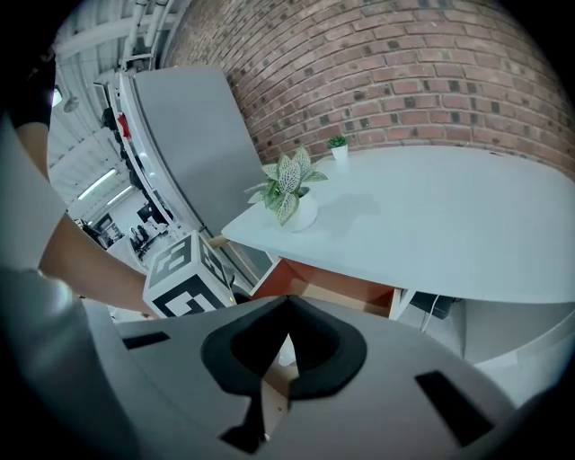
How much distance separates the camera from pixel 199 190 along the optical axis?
54.6cm

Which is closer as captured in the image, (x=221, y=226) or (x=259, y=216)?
(x=259, y=216)

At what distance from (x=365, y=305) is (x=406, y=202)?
0.256m

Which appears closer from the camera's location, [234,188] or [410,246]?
[410,246]

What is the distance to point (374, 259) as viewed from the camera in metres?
0.104

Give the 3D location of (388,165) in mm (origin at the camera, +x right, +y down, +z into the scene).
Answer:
(243, -156, 269)

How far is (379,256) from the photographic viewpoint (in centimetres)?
10.4

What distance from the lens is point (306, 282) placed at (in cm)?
39.1

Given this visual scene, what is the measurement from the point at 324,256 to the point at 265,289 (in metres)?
0.262

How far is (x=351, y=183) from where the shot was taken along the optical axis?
246mm

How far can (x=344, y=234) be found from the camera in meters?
0.143

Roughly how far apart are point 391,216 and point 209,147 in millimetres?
752

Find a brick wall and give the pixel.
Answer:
[404, 64]

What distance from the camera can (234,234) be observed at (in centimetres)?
24.1

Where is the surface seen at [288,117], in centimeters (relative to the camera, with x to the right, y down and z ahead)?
(0.2, -58.3, 58.5)

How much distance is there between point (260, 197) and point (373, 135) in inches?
23.82

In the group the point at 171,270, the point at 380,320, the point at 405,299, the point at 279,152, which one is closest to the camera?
the point at 380,320

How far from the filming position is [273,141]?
0.729m
